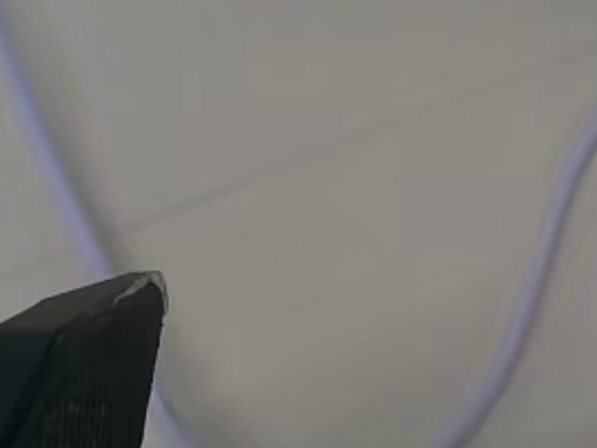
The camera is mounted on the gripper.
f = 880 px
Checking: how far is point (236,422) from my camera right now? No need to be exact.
Approximately 0.15 metres.
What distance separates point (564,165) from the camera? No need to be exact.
Approximately 0.17 metres.
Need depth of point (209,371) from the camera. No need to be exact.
Approximately 0.16 metres.
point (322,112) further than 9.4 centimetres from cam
Yes.
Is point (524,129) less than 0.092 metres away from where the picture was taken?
No.
